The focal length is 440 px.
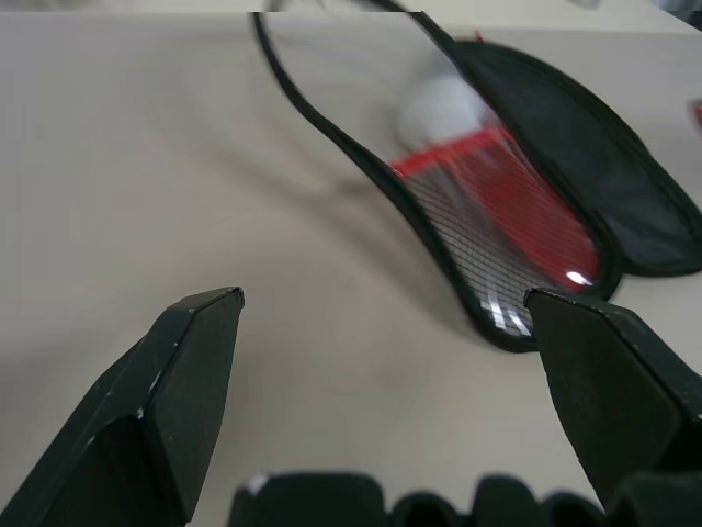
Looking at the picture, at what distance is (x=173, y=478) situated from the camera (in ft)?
0.211

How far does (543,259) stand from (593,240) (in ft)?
0.144

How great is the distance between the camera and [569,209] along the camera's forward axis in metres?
0.264

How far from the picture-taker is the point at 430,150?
24.2 centimetres

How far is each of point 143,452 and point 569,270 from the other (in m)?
0.237

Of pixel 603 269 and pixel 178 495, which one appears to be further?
pixel 603 269

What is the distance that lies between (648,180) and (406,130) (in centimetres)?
20.1

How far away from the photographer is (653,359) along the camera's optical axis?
0.215 feet

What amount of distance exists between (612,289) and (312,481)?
243 millimetres

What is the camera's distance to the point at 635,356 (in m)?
0.067

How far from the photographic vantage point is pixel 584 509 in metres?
0.055

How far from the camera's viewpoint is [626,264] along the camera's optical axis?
10.31 inches

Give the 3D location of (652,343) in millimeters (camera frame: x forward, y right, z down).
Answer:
(69, 48, 12)

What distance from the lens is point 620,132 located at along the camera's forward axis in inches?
14.17

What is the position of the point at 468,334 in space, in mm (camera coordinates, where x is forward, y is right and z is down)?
(199, 54, 32)

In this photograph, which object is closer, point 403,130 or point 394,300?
point 394,300

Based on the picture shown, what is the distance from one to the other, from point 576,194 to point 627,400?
0.806 ft

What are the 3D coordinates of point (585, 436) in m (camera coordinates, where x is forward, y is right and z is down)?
(0.079, 0.043, 0.031)

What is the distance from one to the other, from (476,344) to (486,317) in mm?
14

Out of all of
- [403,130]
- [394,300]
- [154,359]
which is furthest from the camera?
[403,130]

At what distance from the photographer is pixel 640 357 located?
6.6 cm

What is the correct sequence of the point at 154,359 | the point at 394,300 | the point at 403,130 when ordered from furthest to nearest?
the point at 403,130 → the point at 394,300 → the point at 154,359

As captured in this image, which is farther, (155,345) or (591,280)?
(591,280)
